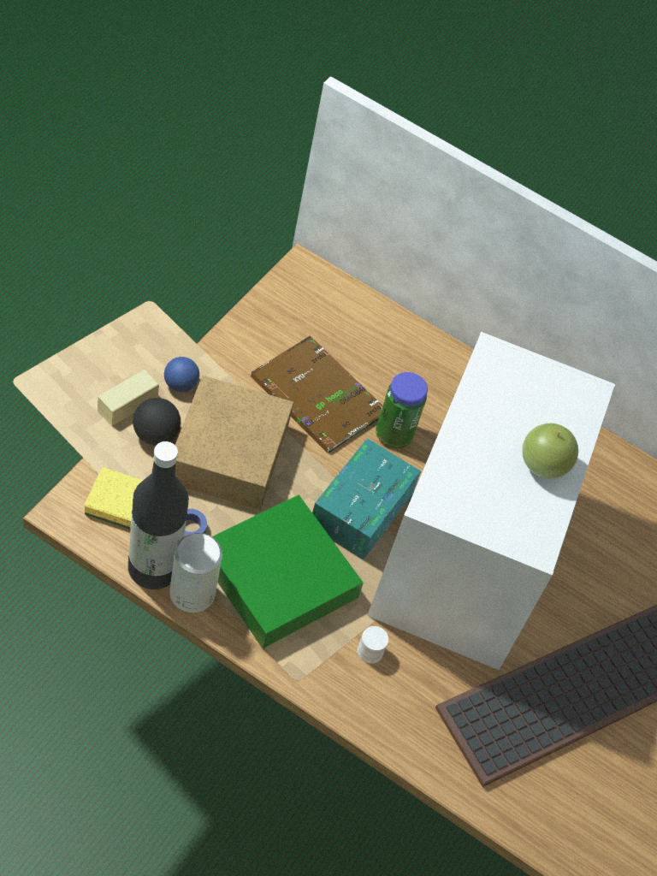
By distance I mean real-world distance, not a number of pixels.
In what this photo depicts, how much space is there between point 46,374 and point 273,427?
0.38 m

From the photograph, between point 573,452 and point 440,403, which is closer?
point 573,452

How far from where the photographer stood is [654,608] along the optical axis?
7.121 ft

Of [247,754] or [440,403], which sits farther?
[247,754]

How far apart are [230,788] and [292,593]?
38.73 inches

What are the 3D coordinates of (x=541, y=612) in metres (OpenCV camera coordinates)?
(0.322, 0.262, 2.153)

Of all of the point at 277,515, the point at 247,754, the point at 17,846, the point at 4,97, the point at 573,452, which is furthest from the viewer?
the point at 4,97

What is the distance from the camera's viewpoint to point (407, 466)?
7.174 feet

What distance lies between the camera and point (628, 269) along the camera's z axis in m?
2.13

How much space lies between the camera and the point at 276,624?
201.9cm

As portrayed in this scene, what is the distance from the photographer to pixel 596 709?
205.3 cm

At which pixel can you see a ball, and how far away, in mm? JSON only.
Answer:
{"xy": [181, 374], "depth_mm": 2242}

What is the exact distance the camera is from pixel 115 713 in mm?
2948

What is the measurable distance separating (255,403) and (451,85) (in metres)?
2.31

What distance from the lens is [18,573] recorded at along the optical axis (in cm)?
309.9

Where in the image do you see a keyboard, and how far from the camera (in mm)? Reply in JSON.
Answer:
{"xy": [556, 698], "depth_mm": 2057}

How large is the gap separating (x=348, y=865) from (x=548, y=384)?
1.25 meters

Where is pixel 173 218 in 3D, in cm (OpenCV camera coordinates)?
(-40.9, -57.8, 376.5)

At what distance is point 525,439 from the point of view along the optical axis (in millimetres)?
1926
